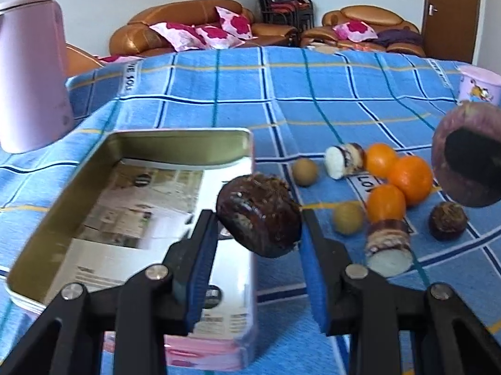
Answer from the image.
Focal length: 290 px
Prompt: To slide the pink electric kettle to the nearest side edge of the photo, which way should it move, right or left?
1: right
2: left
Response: 2

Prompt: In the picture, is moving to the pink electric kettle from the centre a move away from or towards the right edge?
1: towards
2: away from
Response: 2

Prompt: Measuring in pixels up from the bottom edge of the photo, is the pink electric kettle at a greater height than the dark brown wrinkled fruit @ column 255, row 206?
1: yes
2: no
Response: 1

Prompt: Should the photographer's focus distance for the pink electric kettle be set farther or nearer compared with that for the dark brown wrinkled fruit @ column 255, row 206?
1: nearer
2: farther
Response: 2

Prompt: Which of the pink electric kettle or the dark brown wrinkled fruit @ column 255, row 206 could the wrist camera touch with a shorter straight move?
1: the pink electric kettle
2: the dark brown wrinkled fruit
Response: 2

